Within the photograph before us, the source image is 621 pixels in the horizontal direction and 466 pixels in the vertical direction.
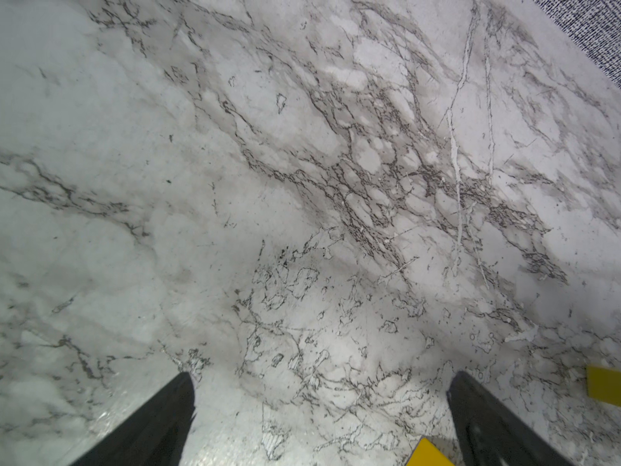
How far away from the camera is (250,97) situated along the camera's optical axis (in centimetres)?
20.4

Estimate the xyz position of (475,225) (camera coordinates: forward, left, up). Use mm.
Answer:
(246, -159, 6)

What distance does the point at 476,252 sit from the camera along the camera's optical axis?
240mm

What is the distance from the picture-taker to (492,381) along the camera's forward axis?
0.723 feet

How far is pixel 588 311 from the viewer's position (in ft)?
0.889

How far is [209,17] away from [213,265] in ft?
0.583

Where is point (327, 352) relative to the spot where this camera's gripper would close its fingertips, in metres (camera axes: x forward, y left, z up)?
(0.092, -0.010, -0.028)

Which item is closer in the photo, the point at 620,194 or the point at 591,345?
the point at 591,345

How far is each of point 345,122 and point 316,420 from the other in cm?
21.5

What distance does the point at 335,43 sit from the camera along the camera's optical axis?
0.236 m

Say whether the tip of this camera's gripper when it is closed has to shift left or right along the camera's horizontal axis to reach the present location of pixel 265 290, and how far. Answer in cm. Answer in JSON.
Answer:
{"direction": "left", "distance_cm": 3.4}

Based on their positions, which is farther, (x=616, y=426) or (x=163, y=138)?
(x=616, y=426)

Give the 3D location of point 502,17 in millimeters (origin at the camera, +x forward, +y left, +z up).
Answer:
(316, -235, 247)

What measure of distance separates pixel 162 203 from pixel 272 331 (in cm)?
10.7

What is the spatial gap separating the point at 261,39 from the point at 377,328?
23.5cm

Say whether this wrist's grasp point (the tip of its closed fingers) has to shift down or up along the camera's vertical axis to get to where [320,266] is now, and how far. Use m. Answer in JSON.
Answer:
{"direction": "up", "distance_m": 0.029}

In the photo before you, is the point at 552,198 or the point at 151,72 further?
the point at 552,198

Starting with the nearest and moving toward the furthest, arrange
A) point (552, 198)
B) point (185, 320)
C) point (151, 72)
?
point (185, 320) → point (151, 72) → point (552, 198)

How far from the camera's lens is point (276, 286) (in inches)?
7.23

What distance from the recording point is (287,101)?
0.212 metres

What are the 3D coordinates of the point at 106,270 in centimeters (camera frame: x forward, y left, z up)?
(15.8, 12.1, -2.1)

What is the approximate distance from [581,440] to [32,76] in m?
0.516

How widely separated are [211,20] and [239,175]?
117 millimetres

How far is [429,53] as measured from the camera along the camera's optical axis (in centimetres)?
26.8

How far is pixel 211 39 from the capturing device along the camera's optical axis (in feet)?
0.666

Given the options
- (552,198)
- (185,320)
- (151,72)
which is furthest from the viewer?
(552,198)

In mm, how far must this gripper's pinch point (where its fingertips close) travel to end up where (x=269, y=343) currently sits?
90
